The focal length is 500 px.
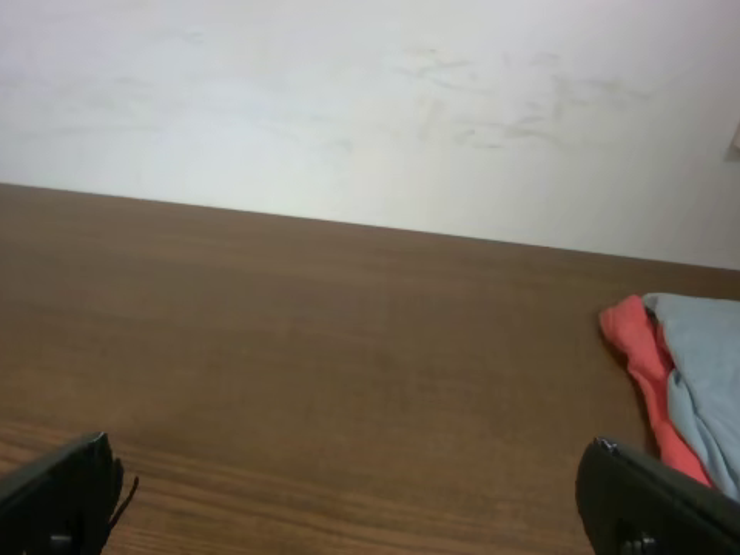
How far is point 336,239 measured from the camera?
58.5 centimetres

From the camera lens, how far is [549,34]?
51.5 centimetres

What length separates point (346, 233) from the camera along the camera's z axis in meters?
0.600

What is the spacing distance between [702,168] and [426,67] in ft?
1.068

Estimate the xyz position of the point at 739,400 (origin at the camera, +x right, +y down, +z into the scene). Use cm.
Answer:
(25.2, 8.4, 35.1)

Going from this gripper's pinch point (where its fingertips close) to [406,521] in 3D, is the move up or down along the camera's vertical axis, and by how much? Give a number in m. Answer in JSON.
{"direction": "down", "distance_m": 0.100}

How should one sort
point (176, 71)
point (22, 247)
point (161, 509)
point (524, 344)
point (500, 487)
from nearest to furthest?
point (161, 509)
point (500, 487)
point (524, 344)
point (22, 247)
point (176, 71)

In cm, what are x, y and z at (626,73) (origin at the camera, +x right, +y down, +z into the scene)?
(26.5, -21.2, 52.5)

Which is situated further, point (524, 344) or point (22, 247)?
point (22, 247)

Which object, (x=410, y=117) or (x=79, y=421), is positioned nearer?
(x=79, y=421)

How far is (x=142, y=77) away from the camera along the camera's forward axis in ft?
1.873

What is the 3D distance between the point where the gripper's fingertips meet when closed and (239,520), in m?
0.208

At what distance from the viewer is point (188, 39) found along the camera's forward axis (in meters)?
0.547

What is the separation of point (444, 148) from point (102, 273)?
39.0 cm

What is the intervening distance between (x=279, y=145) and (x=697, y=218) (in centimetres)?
49.5

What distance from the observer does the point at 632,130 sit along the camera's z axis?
552mm

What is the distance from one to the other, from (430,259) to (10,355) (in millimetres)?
400

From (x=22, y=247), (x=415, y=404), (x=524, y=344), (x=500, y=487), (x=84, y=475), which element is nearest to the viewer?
(x=84, y=475)

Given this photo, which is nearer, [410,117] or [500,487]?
[500,487]

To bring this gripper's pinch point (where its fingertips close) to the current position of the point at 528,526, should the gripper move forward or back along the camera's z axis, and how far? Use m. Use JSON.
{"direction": "forward", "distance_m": 0.187}

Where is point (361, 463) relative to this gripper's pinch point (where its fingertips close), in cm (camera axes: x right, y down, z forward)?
(-0.1, 8.0, 21.4)

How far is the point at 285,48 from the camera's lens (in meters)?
0.545

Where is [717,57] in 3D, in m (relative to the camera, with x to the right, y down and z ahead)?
(0.347, -0.220, 0.512)

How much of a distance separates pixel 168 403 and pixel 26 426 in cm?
8.6

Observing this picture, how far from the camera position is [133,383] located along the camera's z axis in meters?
0.348

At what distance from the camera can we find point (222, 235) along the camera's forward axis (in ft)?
1.861

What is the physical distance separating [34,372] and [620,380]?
1.456 feet
